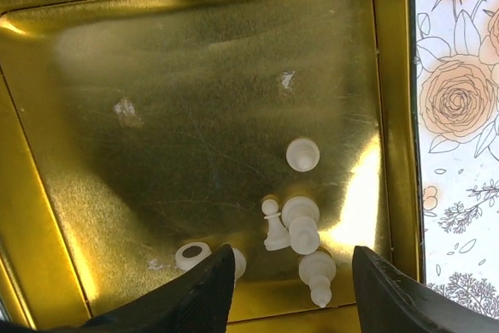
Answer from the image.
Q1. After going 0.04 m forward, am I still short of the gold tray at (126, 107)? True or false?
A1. true

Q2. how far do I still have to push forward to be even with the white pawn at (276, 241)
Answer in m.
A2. around 0.024 m

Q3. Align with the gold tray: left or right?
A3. left

